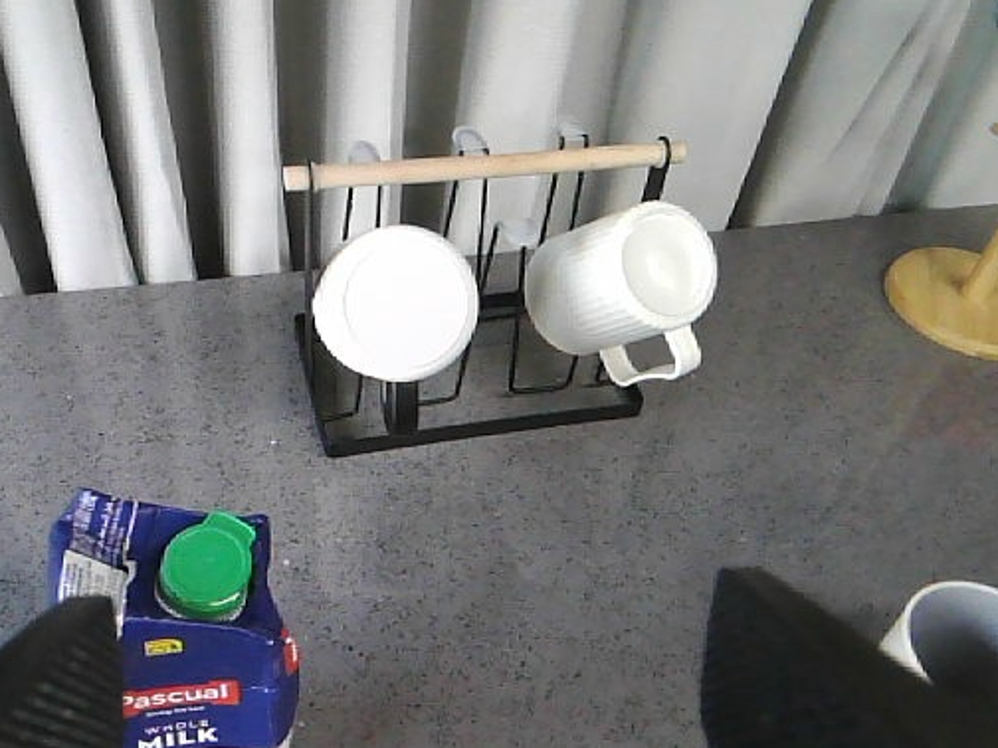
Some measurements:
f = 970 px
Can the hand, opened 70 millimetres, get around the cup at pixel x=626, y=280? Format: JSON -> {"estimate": false}
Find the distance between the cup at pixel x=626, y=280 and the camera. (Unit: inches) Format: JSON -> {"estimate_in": 22.2}
